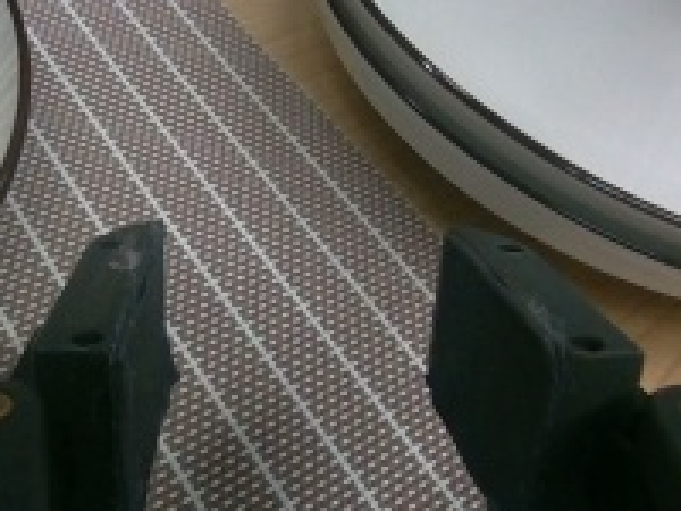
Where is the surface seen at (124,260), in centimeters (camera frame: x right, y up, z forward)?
(-2.7, -0.1, 8.9)

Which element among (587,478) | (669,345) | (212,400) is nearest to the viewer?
(587,478)

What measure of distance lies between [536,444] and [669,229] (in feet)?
0.207

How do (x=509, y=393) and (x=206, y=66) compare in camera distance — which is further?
(x=206, y=66)

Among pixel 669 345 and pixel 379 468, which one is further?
pixel 669 345

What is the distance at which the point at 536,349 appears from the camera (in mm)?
80

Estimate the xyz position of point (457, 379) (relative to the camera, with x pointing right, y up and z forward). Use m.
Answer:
(0.015, -0.016, 0.098)

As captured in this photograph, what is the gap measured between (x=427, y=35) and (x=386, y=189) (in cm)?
4.2

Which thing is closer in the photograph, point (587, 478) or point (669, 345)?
point (587, 478)

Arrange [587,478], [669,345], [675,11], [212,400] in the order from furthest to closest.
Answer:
[675,11]
[669,345]
[212,400]
[587,478]

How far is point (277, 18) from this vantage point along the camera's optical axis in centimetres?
19.8

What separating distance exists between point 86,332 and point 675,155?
0.159 m

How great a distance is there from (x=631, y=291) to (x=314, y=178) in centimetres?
7.4

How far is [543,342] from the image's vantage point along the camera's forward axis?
3.08 inches

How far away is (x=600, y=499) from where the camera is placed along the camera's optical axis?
8.0 centimetres

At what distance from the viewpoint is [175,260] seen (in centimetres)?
14.5

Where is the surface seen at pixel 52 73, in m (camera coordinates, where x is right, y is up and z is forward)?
(-0.067, 0.043, 0.165)

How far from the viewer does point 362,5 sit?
142 millimetres

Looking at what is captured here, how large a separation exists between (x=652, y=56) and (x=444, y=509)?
0.142m

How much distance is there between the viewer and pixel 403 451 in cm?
13.4

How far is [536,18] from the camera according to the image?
8.18 inches

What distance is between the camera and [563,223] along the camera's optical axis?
5.32 inches

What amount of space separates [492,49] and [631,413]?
0.134 metres
